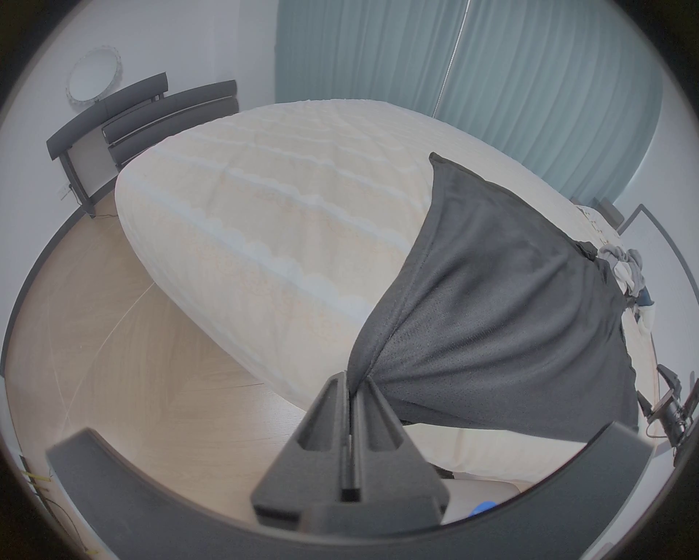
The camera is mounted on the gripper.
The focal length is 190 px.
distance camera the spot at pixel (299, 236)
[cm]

~14.4 centimetres

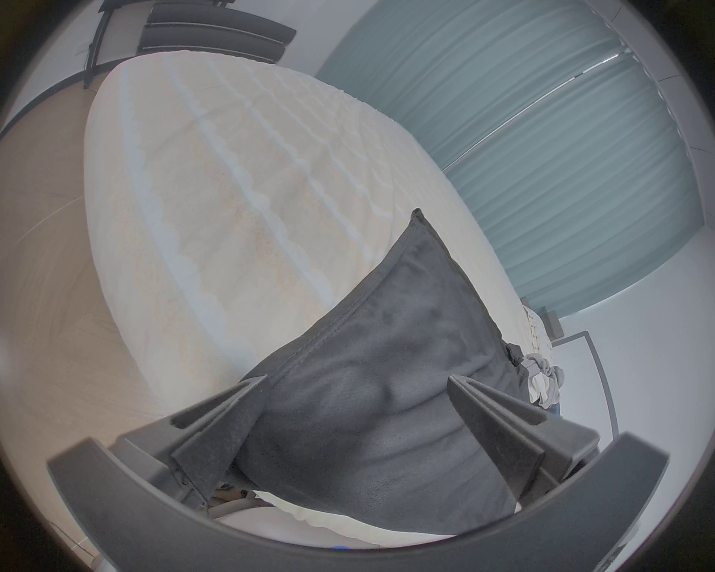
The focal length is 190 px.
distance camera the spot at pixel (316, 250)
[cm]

~16.1 centimetres

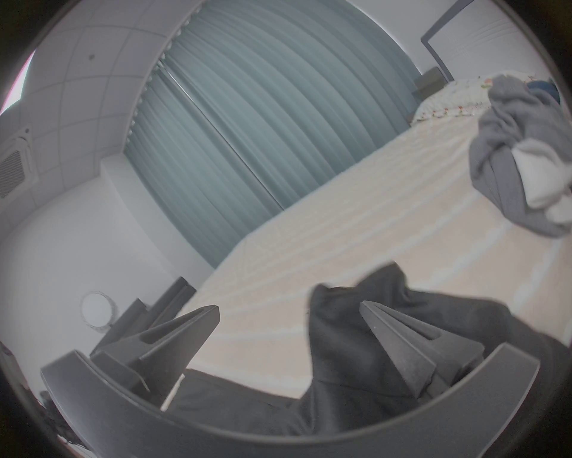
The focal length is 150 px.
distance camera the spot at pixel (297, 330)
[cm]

~19.7 centimetres

